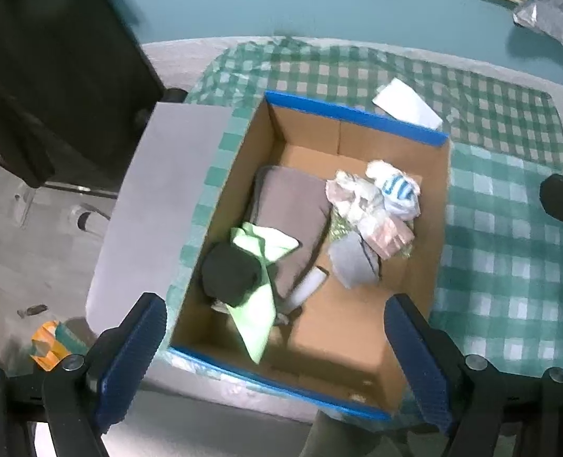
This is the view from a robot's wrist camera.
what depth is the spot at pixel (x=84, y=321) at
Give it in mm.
1126

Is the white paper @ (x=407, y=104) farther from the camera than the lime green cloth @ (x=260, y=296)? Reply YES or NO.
YES.

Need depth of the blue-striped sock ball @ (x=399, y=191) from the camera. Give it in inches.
14.2

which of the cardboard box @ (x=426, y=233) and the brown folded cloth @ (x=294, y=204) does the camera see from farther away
brown folded cloth

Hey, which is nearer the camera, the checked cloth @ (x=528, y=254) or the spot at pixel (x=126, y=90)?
checked cloth @ (x=528, y=254)

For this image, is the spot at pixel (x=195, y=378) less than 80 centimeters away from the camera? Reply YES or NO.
NO.

